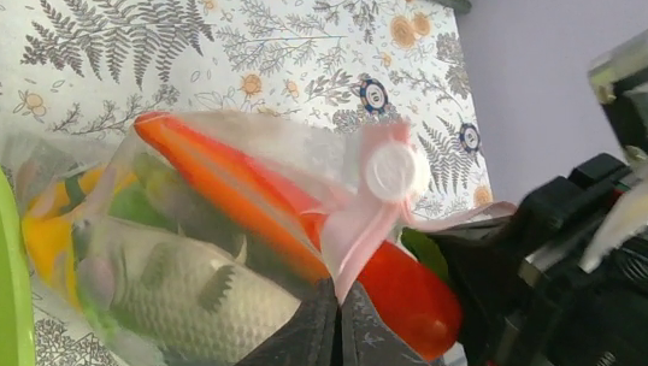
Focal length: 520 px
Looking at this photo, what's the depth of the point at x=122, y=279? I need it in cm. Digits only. 21.8
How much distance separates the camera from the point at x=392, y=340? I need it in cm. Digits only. 9.5
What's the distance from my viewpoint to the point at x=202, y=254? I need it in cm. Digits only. 20.4
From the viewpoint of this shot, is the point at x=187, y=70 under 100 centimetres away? yes
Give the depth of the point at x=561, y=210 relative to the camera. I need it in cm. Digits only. 17.7
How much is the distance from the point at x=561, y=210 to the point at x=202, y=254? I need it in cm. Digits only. 13.5
